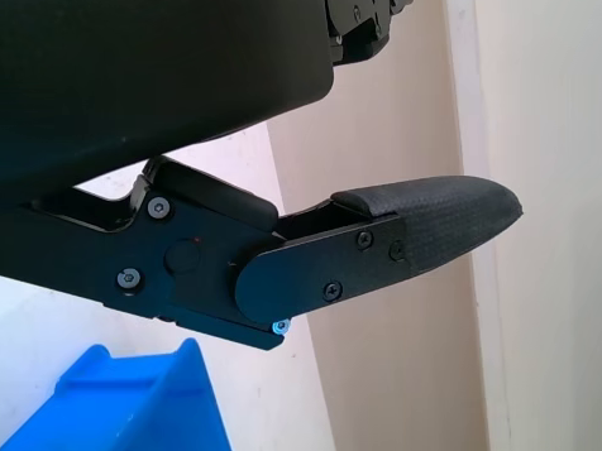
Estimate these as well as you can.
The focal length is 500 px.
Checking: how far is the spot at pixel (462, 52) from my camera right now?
around 22.9 inches
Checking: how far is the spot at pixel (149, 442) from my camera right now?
around 11.2 inches
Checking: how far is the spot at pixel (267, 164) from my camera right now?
around 21.5 inches
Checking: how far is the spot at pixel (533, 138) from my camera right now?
around 25.4 inches
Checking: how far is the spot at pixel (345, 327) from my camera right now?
around 33.0 inches
